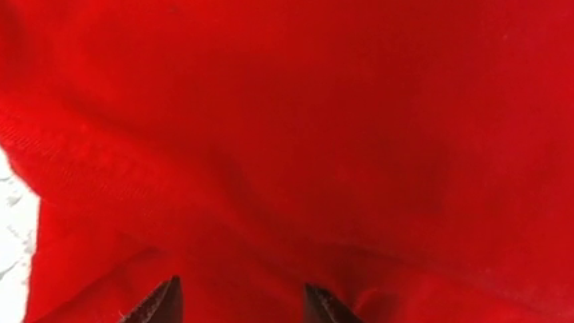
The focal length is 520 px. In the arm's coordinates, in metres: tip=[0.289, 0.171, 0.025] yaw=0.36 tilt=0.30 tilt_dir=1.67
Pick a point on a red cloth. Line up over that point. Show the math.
Red cloth: at (405, 110)
Where the gripper would land: (237, 274)
Error right in the picture ≈ 0.041 m
Error up in the picture ≈ 0.053 m
Picture right, in the arm's axes = (cos(yaw), sin(yaw)) = (cos(0.36), sin(0.36)) = (0.936, 0.352)
Picture up, in the arm's axes = (-sin(yaw), cos(yaw)) = (-0.352, 0.936)
Move = error right × picture right + error up × picture up = 0.041 × (0.936, 0.352) + 0.053 × (-0.352, 0.936) = (0.020, 0.064) m
Target = tip + move = (0.289, 0.171) + (0.020, 0.064) = (0.309, 0.235) m
Distance to move = √(0.020² + 0.064²) = 0.067 m
Lined up to begin with (within 0.02 m)? 0.067 ≥ 0.02, so no
